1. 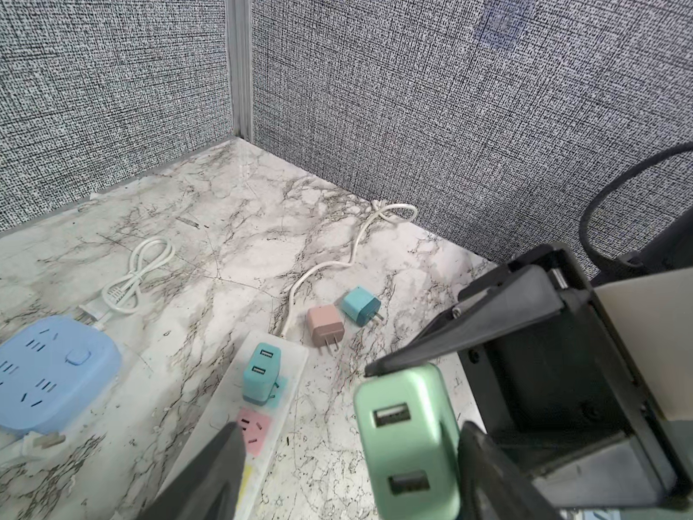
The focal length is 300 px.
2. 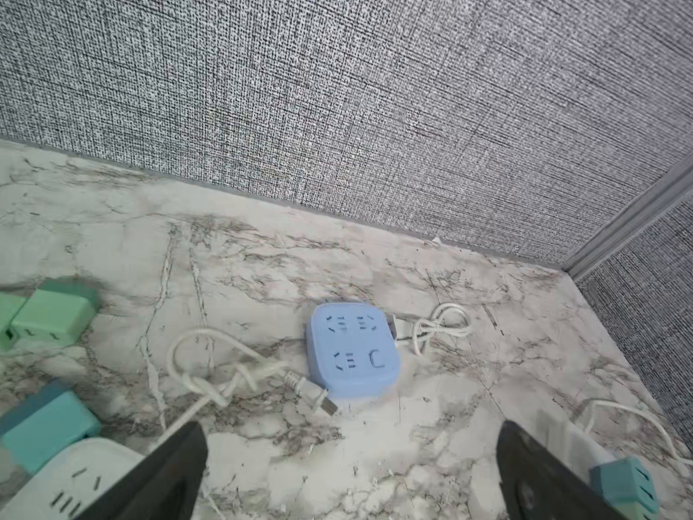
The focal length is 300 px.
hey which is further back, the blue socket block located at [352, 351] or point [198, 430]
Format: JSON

{"answer": "blue socket block located at [352, 351]"}

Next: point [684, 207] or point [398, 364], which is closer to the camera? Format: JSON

{"answer": "point [398, 364]"}

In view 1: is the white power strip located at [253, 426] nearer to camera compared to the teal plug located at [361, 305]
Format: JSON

{"answer": true}

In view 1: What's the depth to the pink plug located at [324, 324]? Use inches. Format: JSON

{"answer_in": 15.2}

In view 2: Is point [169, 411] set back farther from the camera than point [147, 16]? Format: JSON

{"answer": false}

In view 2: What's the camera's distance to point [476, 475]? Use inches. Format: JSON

{"answer_in": 11.8}

